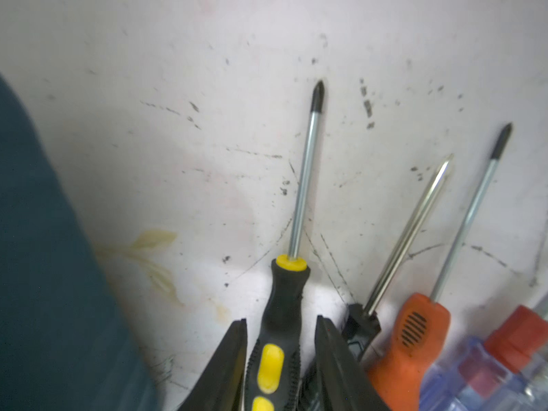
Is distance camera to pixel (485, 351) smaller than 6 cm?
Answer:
No
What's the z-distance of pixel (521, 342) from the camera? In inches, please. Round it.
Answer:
4 in
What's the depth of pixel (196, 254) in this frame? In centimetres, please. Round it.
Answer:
13 cm
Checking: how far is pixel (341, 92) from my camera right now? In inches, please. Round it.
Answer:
4 in
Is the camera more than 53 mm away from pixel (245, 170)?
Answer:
Yes
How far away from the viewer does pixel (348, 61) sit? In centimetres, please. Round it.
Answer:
10 cm
